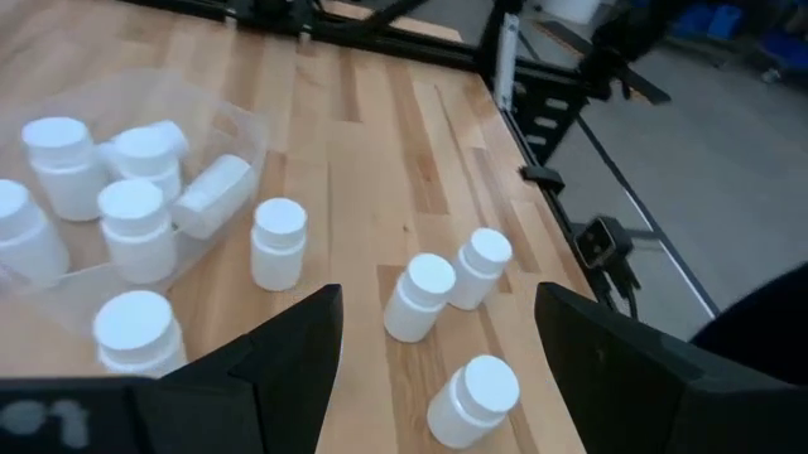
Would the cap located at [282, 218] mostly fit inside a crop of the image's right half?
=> No.
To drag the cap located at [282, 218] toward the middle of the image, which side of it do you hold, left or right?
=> Right.
